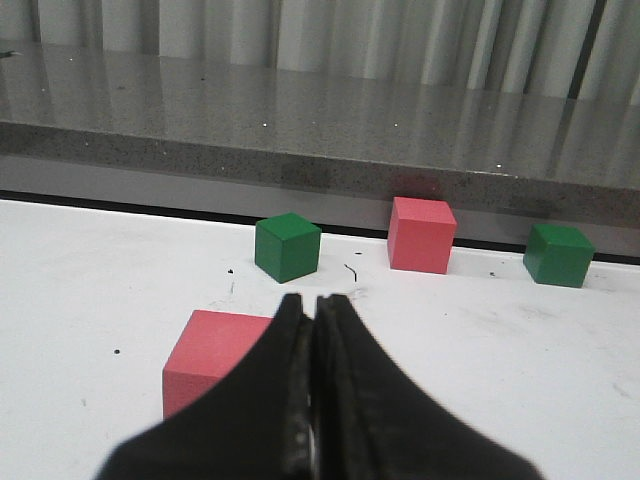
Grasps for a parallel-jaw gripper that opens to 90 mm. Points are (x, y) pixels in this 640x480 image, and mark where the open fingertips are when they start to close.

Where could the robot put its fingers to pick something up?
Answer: [[241, 254], [328, 249]]

